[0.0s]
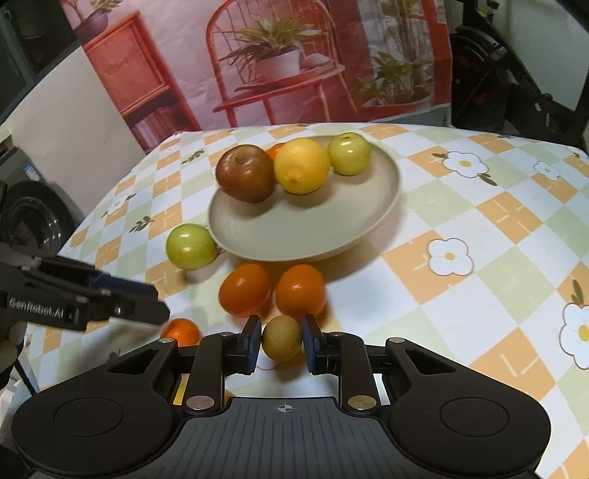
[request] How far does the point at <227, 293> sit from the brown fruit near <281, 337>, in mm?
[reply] Roughly 76 millimeters in a straight line.
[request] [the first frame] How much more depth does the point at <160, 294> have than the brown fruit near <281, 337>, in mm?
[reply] My estimate is 128 millimeters.
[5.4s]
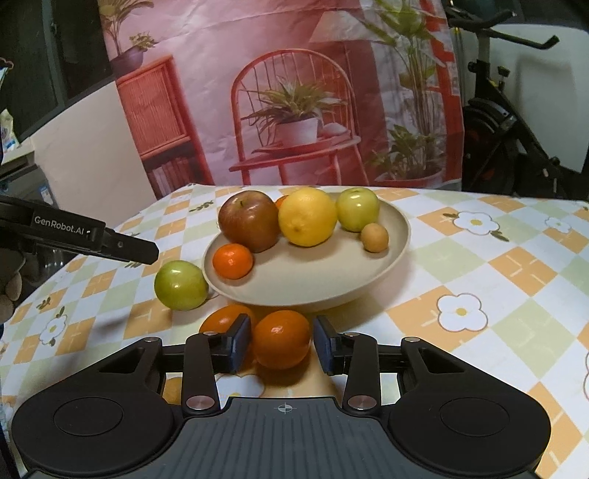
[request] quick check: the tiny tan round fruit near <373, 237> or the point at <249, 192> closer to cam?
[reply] I'd say the tiny tan round fruit near <373, 237>.
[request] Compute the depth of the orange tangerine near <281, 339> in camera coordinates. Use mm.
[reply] It's about 136 millimeters away.
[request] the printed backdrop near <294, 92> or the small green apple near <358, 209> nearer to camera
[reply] Looks like the small green apple.
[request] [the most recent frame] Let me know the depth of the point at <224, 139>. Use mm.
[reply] The point at <224, 139> sits about 816 millimeters away.
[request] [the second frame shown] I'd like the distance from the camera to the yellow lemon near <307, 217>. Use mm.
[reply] Roughly 241 millimeters.
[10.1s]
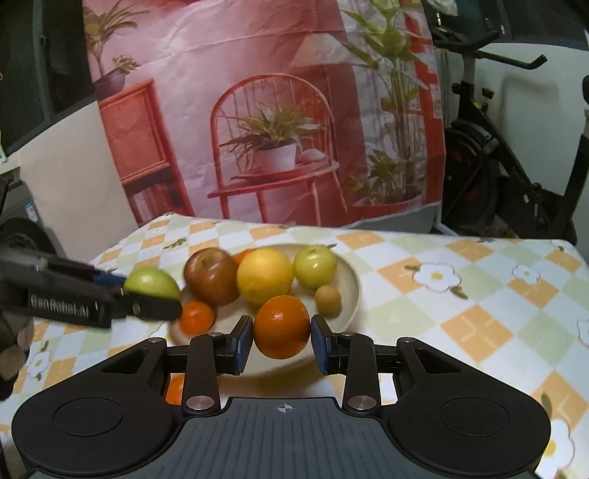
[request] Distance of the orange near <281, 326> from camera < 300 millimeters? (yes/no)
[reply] yes
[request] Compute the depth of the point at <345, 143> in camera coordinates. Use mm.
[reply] It's 895 millimeters away.
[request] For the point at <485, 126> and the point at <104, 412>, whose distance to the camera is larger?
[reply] The point at <485, 126>, it's more distant.
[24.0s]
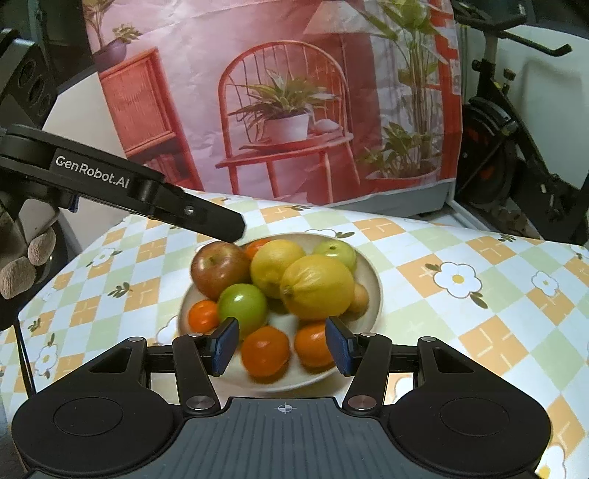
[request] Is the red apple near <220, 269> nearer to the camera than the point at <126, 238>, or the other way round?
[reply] The red apple near <220, 269> is nearer the lens.
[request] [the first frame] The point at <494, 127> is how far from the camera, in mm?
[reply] Maybe 815 millimeters.
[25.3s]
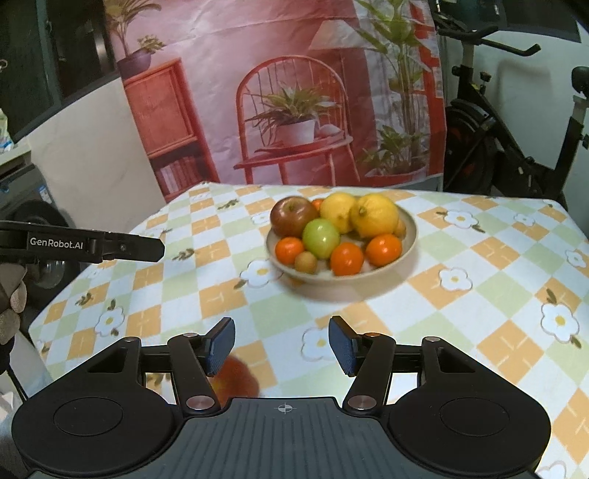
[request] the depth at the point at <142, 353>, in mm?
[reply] Close to 81 millimeters.
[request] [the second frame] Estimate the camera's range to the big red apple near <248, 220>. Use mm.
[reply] 259 millimeters, roughly.
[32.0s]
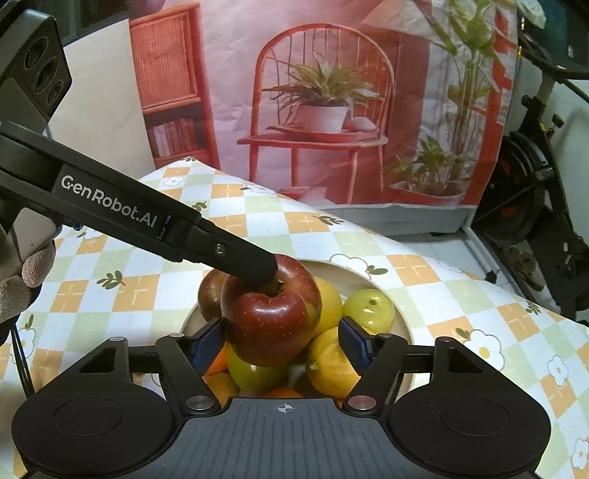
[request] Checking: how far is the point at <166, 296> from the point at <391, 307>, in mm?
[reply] Somewhere around 229 millimeters.
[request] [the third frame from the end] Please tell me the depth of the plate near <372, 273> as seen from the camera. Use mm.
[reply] It's roughly 253 millimeters from the lens.
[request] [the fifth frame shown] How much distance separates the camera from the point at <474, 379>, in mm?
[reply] Somewhere near 55 millimeters.
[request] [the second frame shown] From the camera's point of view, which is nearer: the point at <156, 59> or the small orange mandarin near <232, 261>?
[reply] The small orange mandarin near <232, 261> is nearer the lens.
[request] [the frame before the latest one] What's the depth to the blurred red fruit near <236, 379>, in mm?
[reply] About 230 millimeters.
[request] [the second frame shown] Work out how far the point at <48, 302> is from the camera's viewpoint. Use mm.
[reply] Depth: 330 millimeters.
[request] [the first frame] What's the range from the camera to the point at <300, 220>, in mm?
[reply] 262 millimeters or so.
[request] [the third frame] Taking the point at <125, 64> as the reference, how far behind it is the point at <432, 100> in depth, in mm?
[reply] by 246 millimeters
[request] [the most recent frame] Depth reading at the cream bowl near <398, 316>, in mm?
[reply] 225 millimeters, roughly.
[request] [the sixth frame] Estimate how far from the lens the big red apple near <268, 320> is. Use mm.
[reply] 117 millimeters or so.
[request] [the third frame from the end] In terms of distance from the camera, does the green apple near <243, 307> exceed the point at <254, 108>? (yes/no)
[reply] no
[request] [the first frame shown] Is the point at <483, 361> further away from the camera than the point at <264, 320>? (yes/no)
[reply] no
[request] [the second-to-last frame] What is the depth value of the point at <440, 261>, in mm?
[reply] 291 millimeters or so.
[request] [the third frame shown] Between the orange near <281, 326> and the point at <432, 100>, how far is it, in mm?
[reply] Looks like 1141 millimeters.
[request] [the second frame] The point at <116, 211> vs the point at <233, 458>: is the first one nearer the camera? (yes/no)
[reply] no
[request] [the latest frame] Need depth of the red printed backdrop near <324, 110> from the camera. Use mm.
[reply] Somewhere near 704 millimeters.
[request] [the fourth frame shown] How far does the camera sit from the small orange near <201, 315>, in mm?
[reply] Roughly 246 millimeters from the viewpoint.
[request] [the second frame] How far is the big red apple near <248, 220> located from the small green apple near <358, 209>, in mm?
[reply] 106 millimeters
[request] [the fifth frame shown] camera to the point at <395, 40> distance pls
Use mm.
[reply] Depth: 763 millimeters.
